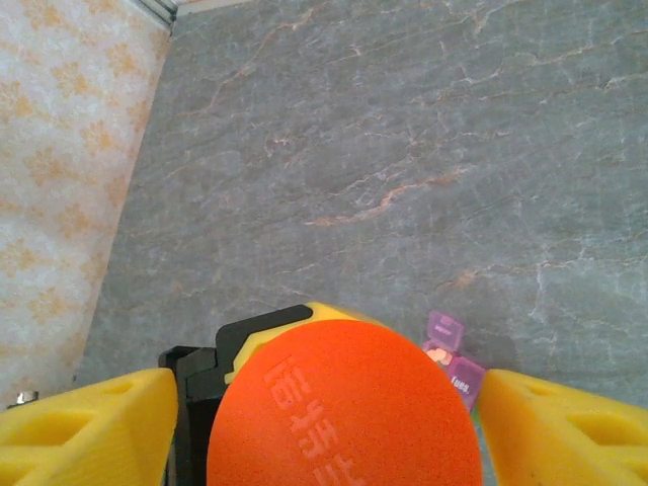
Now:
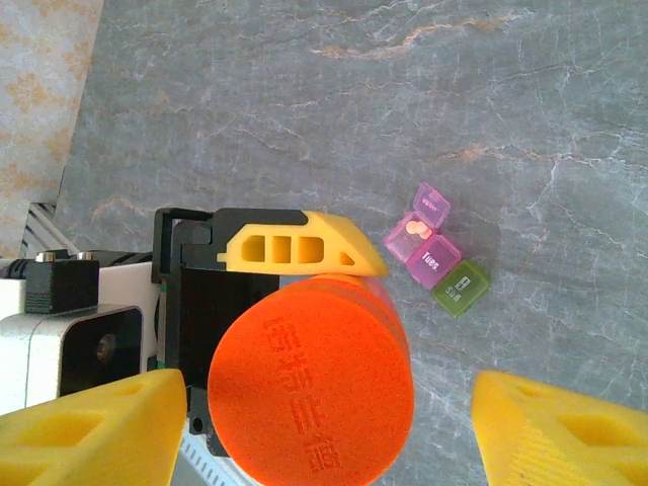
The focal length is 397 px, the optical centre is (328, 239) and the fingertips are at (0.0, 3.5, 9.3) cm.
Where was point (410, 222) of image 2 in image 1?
[429, 351]
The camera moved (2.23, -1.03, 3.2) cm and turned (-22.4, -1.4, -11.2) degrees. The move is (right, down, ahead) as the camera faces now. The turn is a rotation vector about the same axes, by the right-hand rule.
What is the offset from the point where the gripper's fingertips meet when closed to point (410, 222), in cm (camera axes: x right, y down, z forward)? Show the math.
In image 1: (429, 351)
Lens distortion: small
Without the rotation = (429, 351) rotated by (22.4, 1.4, 11.2) degrees = (427, 212)
Shift in x = 427 - 410 = 17 px
Pixels from centre = 427 - 328 = 99 px
Depth = (focal length × move right - pixels from centre × move ahead) / shift = (397 × 2.23 - 99 × 3.2) / 17 = (885.31 - 316.8) / 17 = 568.51 / 17 = 33.4 cm
Right of the camera = (x - centre x) × depth / focal length = (410 - 328) × 33.4 / 397 = 6.9 cm
Down from the camera = (y - centre y) × depth / focal length = (222 - 239) × 33.4 / 397 = -1.4 cm
From the fingertips = (right, down, depth) - fingertips = (6.9, -1.4, 33.4) - (0.0, 3.5, 9.3) = (6.9, -4.9, 24.1) cm
Between the fingers? no
